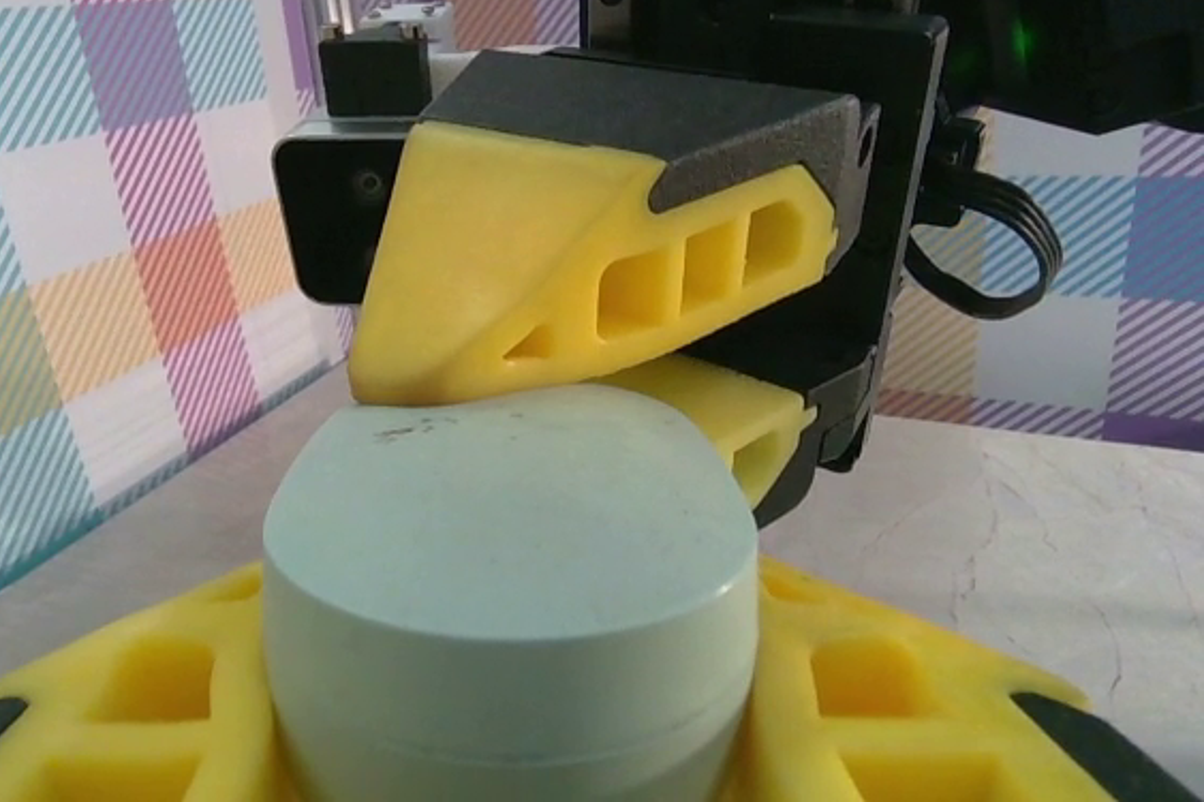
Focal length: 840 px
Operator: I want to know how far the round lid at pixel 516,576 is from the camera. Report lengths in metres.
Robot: 0.057 metres
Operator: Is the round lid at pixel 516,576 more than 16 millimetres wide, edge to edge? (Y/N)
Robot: Y
